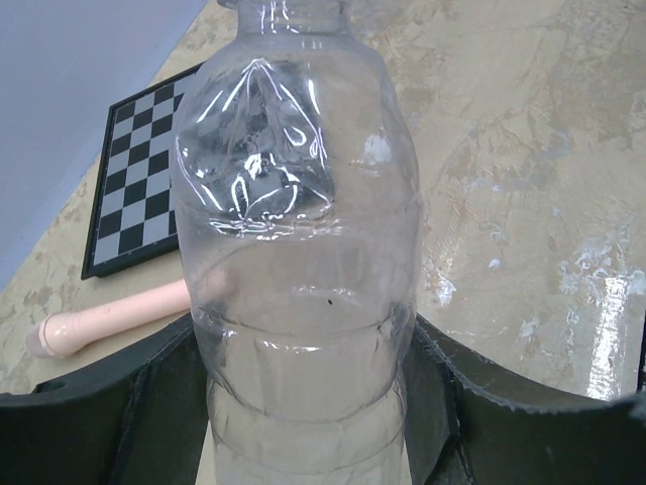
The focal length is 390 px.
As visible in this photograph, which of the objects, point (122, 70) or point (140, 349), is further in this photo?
point (122, 70)

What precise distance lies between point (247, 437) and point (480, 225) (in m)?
0.30

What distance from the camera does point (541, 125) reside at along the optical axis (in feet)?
1.25

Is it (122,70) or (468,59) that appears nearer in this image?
(468,59)

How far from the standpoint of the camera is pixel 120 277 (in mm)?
468

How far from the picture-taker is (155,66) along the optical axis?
27.52 inches

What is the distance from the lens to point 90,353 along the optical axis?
42.7 cm

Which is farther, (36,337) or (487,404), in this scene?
(36,337)

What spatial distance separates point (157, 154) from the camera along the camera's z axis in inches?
20.55

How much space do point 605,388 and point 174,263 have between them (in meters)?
0.42

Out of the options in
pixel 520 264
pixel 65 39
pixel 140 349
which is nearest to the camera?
pixel 140 349

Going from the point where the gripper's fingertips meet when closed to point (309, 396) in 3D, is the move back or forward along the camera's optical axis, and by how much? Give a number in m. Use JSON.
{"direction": "back", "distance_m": 0.051}

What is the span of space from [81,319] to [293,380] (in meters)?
0.40

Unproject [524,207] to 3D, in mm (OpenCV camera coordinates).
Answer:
(174, -34, 348)

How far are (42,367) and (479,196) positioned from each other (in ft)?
1.67

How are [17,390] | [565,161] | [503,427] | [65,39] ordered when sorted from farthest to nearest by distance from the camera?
[65,39] → [17,390] → [565,161] → [503,427]

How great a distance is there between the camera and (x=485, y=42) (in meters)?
0.45

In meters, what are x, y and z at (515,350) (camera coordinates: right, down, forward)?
(0.142, 0.080, 0.299)

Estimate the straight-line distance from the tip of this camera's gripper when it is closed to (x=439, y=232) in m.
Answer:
0.24

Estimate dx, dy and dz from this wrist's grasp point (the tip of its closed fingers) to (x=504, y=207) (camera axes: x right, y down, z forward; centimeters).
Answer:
(16.6, -5.9, 20.6)

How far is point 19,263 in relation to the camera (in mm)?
550

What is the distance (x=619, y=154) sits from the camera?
1.122ft

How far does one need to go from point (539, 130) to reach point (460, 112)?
8.1 centimetres

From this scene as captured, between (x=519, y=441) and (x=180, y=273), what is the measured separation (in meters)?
0.43

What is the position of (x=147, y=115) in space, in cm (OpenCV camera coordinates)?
(-26.6, -19.1, 57.3)

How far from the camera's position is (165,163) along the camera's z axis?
50.7cm

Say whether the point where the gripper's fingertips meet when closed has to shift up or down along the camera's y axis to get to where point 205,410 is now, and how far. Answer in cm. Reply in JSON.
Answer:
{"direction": "down", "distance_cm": 2.7}
